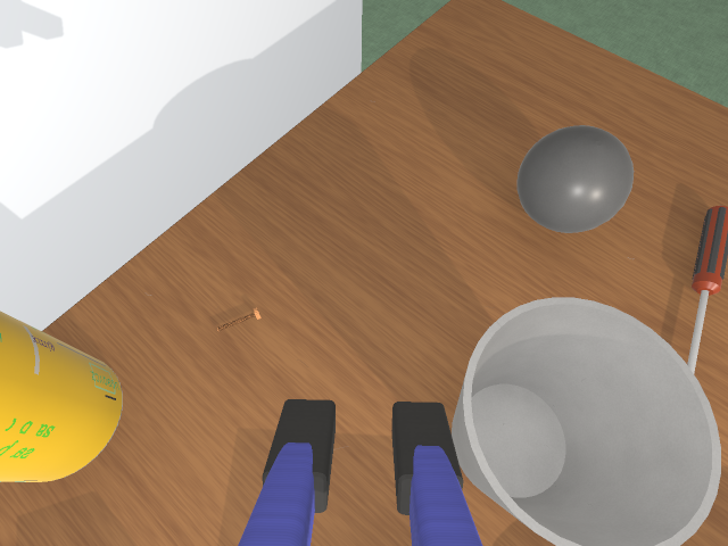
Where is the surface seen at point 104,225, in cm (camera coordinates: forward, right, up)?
(43.4, -26.1, 4.7)

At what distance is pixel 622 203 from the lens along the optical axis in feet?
0.844

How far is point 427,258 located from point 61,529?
247 millimetres

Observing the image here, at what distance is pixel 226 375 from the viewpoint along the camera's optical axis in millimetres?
251

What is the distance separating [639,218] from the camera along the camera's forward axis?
11.98 inches

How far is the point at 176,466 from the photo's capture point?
22.9 cm

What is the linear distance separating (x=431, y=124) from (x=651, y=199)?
0.169m

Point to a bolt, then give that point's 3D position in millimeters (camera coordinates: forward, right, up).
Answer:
(240, 320), at (261, -75, -29)

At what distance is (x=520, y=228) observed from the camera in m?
0.299

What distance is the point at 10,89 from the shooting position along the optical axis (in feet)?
0.991

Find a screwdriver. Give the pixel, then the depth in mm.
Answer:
[709, 269], 271 mm

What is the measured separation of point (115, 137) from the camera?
1.267 feet

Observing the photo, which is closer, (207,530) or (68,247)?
(207,530)

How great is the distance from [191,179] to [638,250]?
0.440 metres

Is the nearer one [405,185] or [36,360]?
[36,360]

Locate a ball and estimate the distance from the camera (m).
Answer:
[575, 179], 0.246 m

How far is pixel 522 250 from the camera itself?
29.1cm

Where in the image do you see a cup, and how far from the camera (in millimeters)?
[587, 427], 218 millimeters

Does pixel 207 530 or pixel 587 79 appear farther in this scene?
pixel 587 79

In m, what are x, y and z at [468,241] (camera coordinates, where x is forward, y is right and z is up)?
(0.294, 0.071, 0.021)

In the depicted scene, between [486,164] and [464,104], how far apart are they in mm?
63
